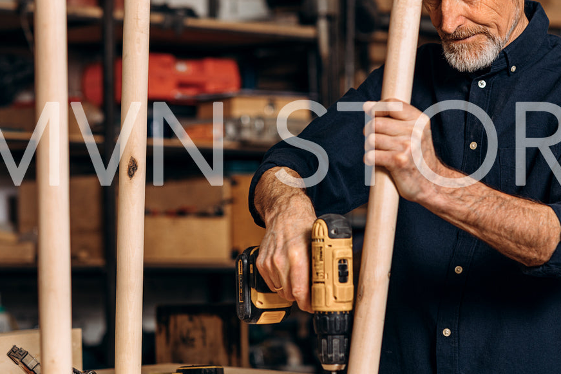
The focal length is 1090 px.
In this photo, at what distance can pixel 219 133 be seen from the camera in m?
3.84

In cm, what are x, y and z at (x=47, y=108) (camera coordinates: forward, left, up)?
(128, 28, 9)

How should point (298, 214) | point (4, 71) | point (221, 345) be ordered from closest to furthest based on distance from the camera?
point (298, 214), point (221, 345), point (4, 71)

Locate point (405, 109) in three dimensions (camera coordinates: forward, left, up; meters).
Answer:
(1.36, -0.16, 0.10)

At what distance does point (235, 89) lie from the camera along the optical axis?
4010mm

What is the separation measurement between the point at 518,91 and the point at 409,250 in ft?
1.06

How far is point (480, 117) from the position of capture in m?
1.86

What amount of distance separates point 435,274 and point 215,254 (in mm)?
2094

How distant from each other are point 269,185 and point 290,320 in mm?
2432

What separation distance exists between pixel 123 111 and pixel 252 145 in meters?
2.26

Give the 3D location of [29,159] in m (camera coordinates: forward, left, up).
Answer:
(3.77, 0.87, 0.10)

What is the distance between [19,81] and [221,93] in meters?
0.71

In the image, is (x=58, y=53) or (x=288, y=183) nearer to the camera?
(x=58, y=53)

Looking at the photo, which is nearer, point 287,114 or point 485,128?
point 485,128

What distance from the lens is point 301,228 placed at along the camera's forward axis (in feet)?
5.19

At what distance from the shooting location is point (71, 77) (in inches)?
159

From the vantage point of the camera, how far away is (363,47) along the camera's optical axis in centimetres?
428

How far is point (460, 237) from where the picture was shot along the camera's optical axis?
1.79m

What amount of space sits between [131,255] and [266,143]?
2.33 metres

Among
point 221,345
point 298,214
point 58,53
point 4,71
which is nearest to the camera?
point 58,53

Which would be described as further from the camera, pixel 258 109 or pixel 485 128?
pixel 258 109

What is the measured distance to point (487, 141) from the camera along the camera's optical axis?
5.97 feet

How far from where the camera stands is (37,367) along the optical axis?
1.77 metres
